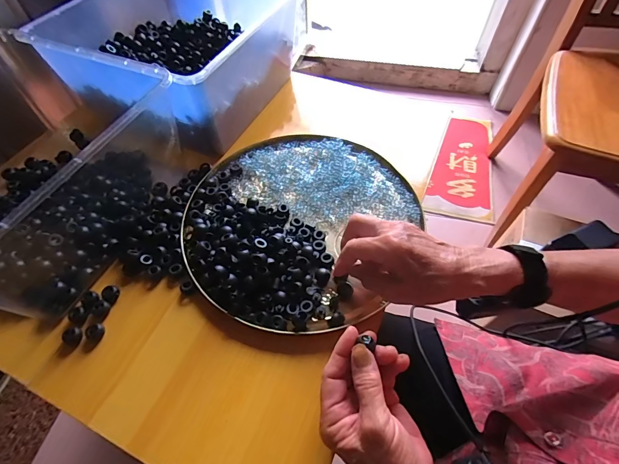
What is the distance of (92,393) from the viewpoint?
0.334 meters

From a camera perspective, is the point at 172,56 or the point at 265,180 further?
the point at 172,56

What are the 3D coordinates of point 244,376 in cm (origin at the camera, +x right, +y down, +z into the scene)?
(-6.5, 14.6, 34.5)

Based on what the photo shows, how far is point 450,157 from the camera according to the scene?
3.951ft

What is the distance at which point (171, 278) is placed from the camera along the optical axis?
0.394m

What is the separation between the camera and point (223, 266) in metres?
0.382

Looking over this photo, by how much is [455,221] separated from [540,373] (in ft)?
2.370

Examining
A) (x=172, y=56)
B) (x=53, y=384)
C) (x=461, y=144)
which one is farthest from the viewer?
(x=461, y=144)

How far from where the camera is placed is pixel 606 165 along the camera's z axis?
64.3 cm

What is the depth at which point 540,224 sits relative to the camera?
27.11 inches

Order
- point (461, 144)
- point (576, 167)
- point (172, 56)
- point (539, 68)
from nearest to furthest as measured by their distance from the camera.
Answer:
1. point (172, 56)
2. point (576, 167)
3. point (539, 68)
4. point (461, 144)

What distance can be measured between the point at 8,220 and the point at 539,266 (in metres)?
0.448

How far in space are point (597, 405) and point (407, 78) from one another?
138.4 centimetres

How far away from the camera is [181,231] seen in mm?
420

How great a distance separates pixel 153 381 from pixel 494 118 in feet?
4.753

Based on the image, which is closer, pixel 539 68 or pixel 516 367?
pixel 516 367

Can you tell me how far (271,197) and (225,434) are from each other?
0.896 ft

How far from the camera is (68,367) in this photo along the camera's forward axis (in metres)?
0.347

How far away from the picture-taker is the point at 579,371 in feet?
1.200

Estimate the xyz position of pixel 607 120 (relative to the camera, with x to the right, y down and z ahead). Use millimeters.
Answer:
(578, -216, 663)

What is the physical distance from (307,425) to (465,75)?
1484 millimetres

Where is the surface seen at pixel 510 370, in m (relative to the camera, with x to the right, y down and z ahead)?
(0.238, 0.164, 0.404)

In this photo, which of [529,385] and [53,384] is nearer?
[53,384]
